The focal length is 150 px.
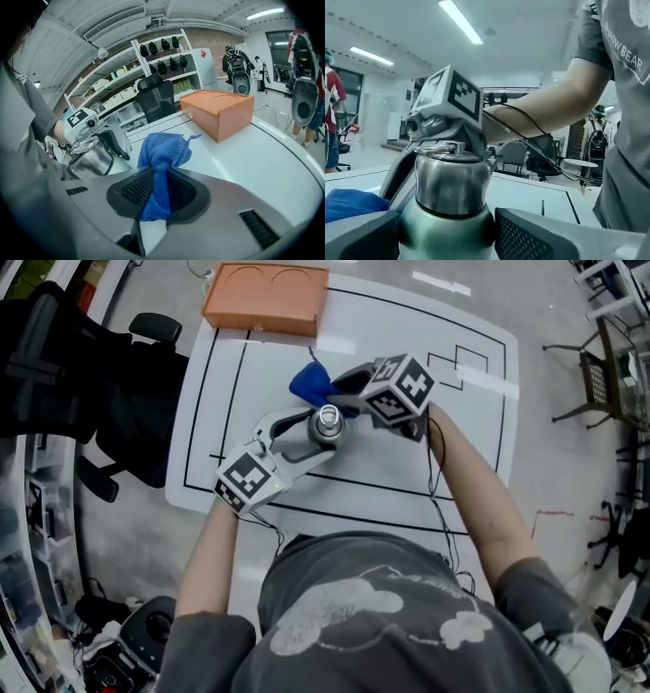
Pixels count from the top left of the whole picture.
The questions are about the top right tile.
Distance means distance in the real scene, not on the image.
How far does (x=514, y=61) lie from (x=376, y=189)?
4.348 m

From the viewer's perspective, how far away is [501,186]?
44.9 centimetres

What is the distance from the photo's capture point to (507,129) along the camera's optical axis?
0.258 metres

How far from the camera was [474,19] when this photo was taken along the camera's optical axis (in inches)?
94.64

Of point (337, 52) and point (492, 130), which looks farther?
point (337, 52)

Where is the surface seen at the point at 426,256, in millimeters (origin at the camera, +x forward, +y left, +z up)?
(63, 30, -71)

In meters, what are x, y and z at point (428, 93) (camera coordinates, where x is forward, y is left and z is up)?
(0.184, 0.076, 0.049)

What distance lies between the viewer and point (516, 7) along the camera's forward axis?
82.84 inches

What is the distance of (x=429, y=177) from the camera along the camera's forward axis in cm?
6.8

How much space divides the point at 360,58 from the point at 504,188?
17.576 ft

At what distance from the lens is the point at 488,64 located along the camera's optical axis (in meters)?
4.288

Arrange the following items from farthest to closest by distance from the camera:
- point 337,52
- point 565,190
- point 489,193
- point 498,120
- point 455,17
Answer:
1. point 337,52
2. point 455,17
3. point 565,190
4. point 489,193
5. point 498,120

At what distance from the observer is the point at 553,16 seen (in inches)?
87.80

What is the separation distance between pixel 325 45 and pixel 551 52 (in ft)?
19.056

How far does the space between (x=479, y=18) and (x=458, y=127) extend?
297.6 centimetres

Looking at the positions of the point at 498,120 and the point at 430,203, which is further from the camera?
the point at 498,120

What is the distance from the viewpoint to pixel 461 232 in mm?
70
